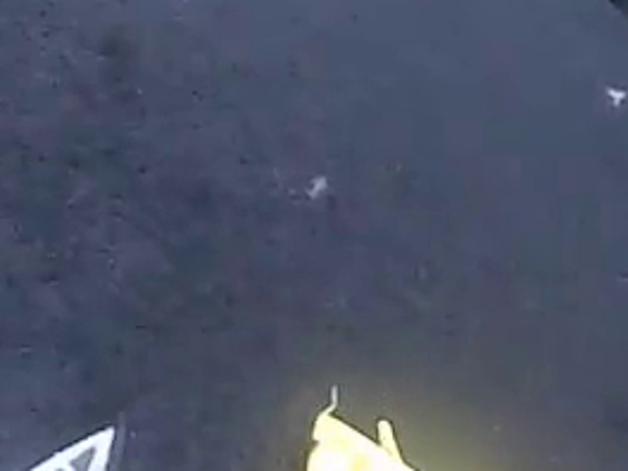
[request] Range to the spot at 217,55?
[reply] It's about 0.295 m away.
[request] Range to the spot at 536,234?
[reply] It's about 0.320 m away.
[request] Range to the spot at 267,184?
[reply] It's about 0.275 m away.
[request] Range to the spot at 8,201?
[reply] It's about 0.231 m away.
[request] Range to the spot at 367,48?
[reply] It's about 0.333 m away.
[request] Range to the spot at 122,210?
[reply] It's about 0.245 m away.
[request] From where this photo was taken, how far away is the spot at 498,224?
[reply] Estimated at 0.314 m.
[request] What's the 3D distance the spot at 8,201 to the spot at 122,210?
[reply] Roughly 0.027 m in a straight line.
